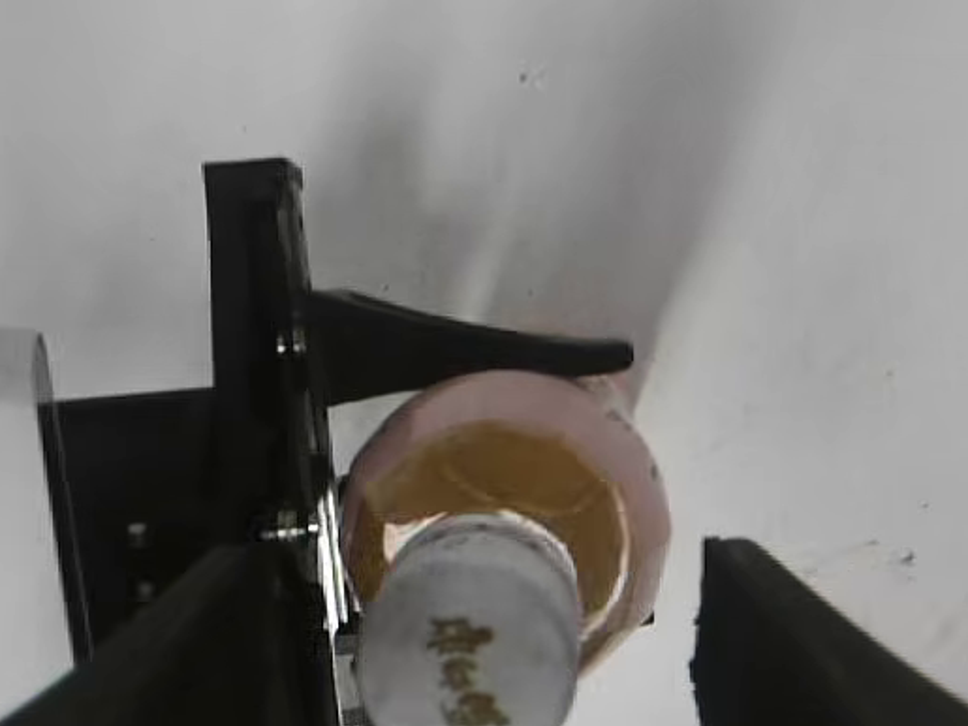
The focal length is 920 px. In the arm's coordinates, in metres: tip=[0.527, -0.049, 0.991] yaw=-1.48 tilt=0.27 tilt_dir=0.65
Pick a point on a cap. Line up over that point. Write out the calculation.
Cap: at (468, 668)
Spot straight below the gripper: (482, 610)
Gap right in the picture ≈ 0.000 m
Gap up in the picture ≈ -0.004 m
Picture right, in the arm's axes = (cos(yaw), sin(yaw)) = (cos(-1.48), sin(-1.48)) = (0.091, -0.996)
Picture up, in the arm's axes = (-sin(yaw), cos(yaw)) = (0.996, 0.091)
Move = gap right * picture right + gap up * picture up = 0.000 * (0.091, -0.996) + (-0.004) * (0.996, 0.091) = (-0.004, 0.000) m
Target = tip + move = (0.527, -0.049) + (-0.004, 0.000) = (0.523, -0.049) m
Distance to move = sqrt((-0.004)^2 + 0.000^2) = 0.004 m
Lined up before the move (within 0.02 m)? 0.004 < 0.02, so yes
